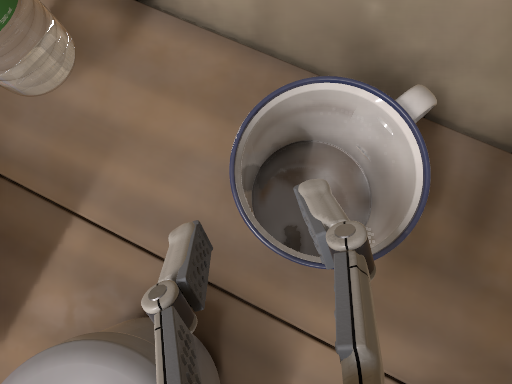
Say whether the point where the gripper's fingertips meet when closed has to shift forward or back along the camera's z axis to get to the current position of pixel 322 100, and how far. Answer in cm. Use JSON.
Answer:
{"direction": "forward", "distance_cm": 4.6}

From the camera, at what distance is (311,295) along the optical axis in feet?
0.716

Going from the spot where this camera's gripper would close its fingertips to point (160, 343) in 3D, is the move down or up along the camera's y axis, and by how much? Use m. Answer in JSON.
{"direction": "down", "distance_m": 0.022}

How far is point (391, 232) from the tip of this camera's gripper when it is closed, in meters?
0.065

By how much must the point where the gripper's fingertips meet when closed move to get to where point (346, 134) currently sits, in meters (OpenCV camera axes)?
(0.056, -0.052, 0.079)

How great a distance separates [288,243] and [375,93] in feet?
0.352

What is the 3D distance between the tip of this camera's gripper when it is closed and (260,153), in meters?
0.089

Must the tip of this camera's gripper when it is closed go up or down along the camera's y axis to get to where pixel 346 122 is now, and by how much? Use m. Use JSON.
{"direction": "up", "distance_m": 0.056}

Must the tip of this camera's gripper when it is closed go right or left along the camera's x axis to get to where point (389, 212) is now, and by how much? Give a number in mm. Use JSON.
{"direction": "right", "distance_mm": 71}

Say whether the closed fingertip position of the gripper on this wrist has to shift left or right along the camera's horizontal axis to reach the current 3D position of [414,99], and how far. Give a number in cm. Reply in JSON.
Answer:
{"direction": "right", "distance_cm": 7.6}

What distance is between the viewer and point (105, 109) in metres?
0.251

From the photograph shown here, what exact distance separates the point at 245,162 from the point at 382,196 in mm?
85

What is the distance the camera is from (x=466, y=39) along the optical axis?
0.167 m

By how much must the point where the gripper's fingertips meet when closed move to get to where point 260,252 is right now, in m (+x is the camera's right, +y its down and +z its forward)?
(0.004, 0.022, 0.097)

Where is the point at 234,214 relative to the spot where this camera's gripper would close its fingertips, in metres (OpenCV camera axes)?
(-0.014, -0.002, 0.102)

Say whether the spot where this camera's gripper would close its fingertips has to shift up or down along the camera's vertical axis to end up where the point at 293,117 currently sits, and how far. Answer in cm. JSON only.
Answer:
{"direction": "up", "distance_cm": 5.9}

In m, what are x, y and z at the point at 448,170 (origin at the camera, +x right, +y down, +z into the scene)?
(0.128, -0.014, 0.228)

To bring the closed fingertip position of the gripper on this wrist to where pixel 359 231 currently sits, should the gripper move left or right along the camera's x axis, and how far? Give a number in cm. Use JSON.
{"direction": "right", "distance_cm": 3.0}

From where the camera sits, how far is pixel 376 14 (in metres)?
0.178

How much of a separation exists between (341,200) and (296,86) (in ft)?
0.304
